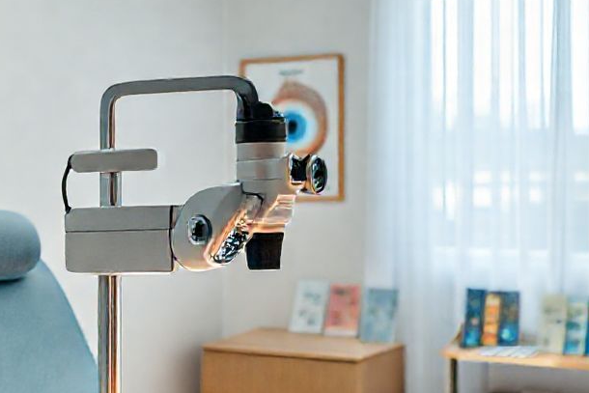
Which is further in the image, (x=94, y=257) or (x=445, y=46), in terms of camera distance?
(x=445, y=46)

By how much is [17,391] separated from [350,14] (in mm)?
2786

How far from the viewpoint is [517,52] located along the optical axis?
12.7 ft

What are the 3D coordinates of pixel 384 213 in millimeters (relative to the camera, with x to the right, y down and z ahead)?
(426, 82, 4130)

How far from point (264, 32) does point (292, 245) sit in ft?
3.60

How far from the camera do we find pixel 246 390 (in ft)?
12.9

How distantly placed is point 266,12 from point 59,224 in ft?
5.46

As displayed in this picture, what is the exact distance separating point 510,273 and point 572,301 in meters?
0.31

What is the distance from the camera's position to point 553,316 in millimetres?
3690

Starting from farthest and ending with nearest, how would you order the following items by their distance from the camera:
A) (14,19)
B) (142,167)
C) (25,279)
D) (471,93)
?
(471,93) → (14,19) → (25,279) → (142,167)

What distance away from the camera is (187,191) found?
14.0 ft

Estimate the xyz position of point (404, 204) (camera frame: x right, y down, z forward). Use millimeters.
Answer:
(512, 36, 4088)

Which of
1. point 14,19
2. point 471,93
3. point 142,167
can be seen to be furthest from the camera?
point 471,93

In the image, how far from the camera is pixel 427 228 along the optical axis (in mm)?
4028

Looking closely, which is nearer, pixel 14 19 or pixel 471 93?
pixel 14 19

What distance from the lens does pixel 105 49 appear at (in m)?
3.80

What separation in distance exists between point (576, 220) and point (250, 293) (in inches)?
67.1

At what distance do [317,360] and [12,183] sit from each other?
4.64ft

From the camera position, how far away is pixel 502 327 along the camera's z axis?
12.4 feet

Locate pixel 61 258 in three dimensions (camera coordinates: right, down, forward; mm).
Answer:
(-914, 245, 3526)

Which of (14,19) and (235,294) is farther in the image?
(235,294)

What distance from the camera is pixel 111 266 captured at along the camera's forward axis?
1.24 metres

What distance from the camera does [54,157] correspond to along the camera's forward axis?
3512 millimetres
